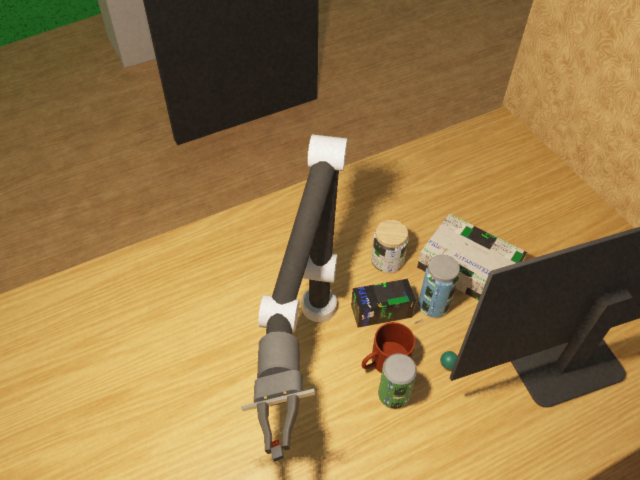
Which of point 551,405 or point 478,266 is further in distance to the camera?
point 478,266

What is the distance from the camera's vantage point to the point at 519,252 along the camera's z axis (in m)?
1.496

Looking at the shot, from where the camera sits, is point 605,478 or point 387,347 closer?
point 387,347

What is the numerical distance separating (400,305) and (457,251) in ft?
0.678

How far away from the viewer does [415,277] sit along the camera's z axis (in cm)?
152.8

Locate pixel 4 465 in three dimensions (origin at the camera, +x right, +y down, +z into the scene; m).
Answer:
(-0.609, 0.435, 1.240)

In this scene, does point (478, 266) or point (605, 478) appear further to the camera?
point (605, 478)

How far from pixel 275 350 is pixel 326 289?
325 mm

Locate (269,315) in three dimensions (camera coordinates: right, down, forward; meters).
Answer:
(-0.091, 0.136, 1.156)

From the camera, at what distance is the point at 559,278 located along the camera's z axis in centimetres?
106.0

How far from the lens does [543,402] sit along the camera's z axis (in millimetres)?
1325

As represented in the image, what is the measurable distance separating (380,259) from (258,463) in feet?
1.741

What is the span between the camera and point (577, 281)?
109.4 centimetres

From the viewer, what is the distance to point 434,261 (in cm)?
136.6

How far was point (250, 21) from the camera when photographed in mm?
2485

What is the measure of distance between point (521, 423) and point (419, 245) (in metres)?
0.485

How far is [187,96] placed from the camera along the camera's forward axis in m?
2.596
